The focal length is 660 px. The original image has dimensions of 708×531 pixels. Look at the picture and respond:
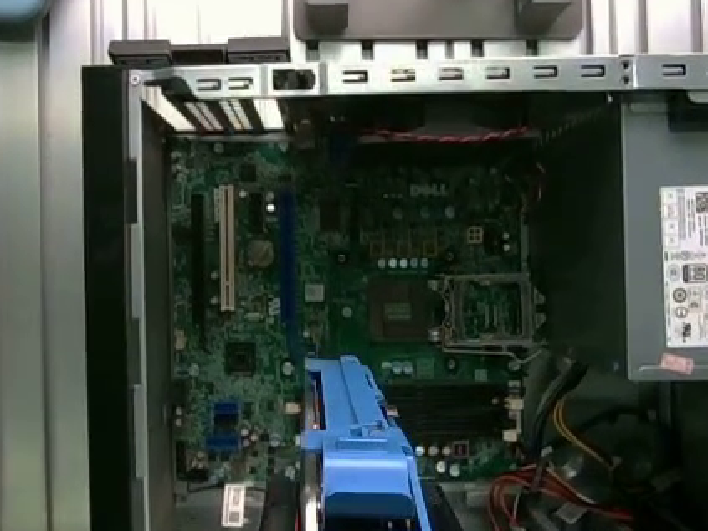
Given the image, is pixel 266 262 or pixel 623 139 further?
pixel 266 262

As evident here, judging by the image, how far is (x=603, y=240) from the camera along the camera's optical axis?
1.151 feet

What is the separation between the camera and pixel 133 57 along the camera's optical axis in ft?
1.048

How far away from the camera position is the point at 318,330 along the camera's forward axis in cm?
46.0

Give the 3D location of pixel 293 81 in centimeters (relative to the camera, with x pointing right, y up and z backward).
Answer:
(-2.8, 8.6, -30.5)

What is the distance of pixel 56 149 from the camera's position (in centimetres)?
47.0

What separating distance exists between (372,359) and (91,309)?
0.214 meters

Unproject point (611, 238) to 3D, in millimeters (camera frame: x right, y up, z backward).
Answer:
(129, 14, -342)

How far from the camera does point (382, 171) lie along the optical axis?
1.513 feet

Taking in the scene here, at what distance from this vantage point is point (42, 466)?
47.2 centimetres

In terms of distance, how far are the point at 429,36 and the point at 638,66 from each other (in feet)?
0.642

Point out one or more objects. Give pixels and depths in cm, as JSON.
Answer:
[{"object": "disk", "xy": [357, 464], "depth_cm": 13.6}]

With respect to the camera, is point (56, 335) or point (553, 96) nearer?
point (553, 96)

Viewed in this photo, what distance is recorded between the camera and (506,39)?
48.4cm

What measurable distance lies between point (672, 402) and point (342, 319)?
0.239 metres

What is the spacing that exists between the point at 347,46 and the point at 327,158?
0.088m

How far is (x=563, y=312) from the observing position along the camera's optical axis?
409mm

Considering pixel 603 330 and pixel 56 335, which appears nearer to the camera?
pixel 603 330
